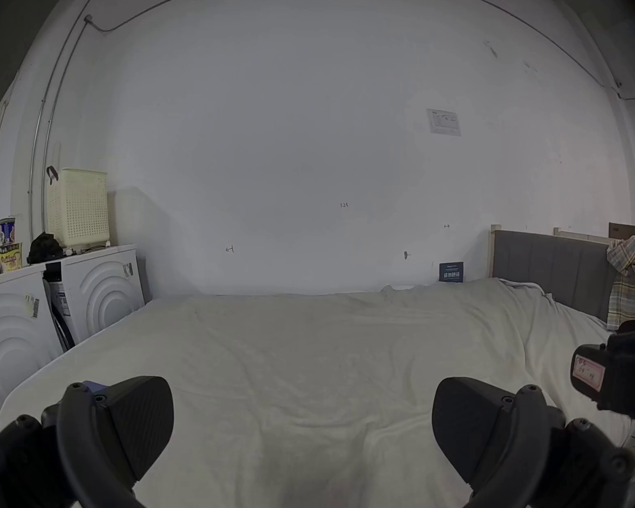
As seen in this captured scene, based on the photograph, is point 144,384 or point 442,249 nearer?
point 144,384

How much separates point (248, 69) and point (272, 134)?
20.14 inches

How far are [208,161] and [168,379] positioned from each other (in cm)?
114.9

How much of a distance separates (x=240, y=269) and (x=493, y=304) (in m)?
1.272

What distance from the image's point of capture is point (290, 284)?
1262 millimetres

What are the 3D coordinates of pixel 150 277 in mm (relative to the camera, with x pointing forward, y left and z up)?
(1259, 1086, -144)

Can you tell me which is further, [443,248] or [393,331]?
[443,248]

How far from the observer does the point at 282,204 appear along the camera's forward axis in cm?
121.4

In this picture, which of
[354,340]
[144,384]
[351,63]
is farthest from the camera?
[351,63]

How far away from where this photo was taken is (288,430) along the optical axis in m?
0.344

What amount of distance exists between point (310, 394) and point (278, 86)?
146.1cm

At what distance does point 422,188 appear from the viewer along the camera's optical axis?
3.959 feet

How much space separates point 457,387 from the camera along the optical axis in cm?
6.9

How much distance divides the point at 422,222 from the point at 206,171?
49.61 inches

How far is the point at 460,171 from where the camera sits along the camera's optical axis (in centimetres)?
118.9

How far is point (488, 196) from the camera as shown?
1.201m

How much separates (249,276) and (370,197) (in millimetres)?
788

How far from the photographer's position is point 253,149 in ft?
3.844

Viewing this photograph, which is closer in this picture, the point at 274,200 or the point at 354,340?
the point at 354,340

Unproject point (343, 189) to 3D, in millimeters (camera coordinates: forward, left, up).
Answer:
(1206, -142, 341)

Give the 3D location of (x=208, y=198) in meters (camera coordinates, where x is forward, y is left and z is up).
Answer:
(1.204, 0.616, 0.321)

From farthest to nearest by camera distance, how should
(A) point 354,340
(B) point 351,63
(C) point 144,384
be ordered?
(B) point 351,63, (A) point 354,340, (C) point 144,384

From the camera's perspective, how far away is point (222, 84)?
3.638 ft
